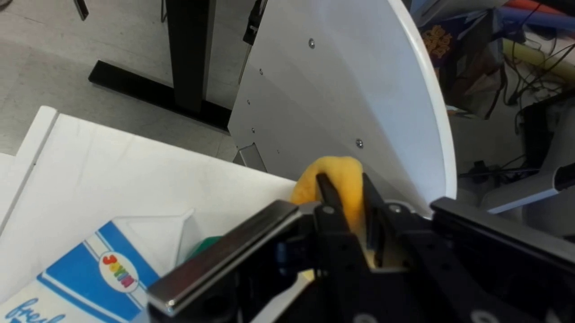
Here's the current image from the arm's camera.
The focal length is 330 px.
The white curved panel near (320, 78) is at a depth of 0.31 m.
